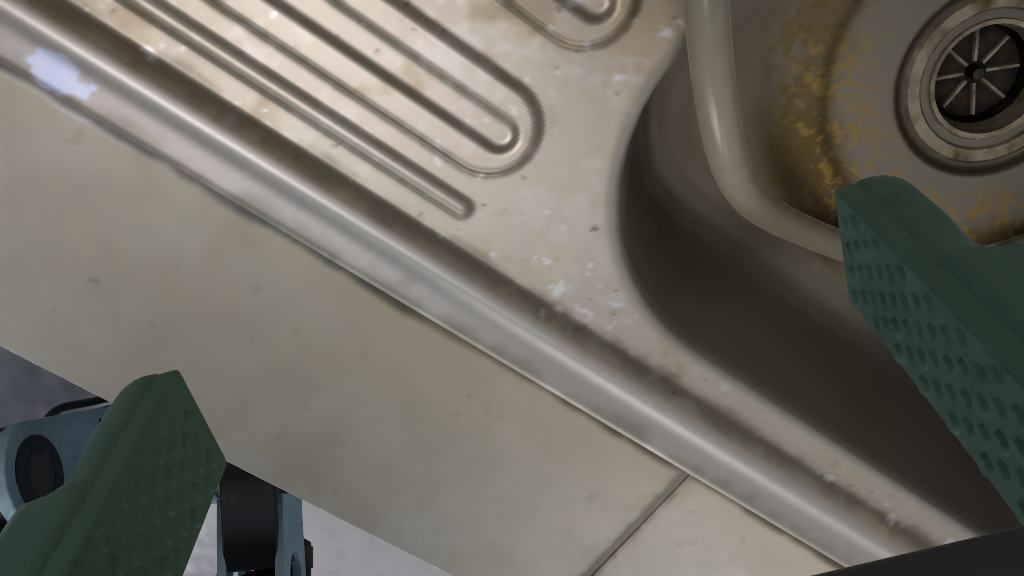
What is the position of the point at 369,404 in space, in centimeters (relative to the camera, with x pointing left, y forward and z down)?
(6.1, 40.3, 5.0)

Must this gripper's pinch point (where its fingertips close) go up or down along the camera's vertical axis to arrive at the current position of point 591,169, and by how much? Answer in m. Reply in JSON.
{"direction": "up", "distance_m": 0.053}

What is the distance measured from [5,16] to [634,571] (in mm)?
349

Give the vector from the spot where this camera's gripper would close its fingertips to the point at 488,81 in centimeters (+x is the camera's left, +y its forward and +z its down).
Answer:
(0.9, 19.3, -8.3)

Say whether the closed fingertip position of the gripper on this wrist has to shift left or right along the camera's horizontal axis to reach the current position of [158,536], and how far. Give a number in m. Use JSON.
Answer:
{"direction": "left", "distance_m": 0.050}

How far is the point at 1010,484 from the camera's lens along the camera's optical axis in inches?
4.05

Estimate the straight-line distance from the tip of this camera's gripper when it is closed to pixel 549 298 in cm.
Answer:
23.7

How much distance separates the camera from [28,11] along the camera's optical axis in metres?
0.325

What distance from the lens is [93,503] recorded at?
12.3 centimetres

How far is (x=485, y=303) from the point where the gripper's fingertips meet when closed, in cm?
22.8

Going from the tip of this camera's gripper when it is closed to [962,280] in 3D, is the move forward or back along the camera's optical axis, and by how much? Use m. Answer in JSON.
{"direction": "back", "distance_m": 0.042}

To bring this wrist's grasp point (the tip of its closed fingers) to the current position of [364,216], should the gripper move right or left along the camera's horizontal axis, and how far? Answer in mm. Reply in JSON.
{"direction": "left", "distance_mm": 57}

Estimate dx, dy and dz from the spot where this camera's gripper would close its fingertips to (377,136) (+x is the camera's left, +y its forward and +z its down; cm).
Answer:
(5.1, 20.4, -6.4)

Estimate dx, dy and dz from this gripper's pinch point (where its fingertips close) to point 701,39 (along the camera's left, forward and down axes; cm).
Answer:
(-6.6, 17.5, -9.3)

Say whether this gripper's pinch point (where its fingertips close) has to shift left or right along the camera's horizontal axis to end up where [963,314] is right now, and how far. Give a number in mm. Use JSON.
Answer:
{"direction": "right", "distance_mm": 50}

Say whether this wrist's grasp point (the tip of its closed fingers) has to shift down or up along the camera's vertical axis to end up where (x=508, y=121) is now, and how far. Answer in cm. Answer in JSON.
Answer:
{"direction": "up", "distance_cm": 7.0}

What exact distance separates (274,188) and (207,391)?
0.098 metres

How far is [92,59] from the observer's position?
33.2 centimetres

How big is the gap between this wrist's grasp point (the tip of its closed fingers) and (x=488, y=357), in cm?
24.4

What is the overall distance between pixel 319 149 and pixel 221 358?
10.0cm
